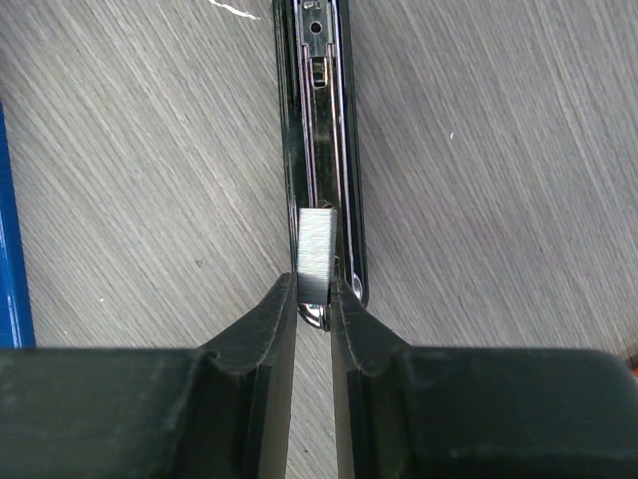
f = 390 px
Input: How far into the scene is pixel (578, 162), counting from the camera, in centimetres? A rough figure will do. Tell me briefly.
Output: In camera coordinates, pixel (578, 162) has a depth of 19 centimetres.
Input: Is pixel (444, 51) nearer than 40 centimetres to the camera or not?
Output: Yes.
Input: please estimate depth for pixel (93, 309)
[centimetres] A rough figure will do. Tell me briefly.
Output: Pixel (93, 309) has a depth from the camera of 19 centimetres.
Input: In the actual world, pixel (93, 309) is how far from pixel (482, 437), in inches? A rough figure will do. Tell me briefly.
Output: The distance of pixel (93, 309) from pixel (482, 437) is about 8 inches.
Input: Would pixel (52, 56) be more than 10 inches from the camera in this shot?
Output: No.
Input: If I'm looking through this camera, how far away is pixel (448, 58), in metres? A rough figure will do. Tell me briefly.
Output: The estimated depth of pixel (448, 58) from the camera is 0.17 metres.
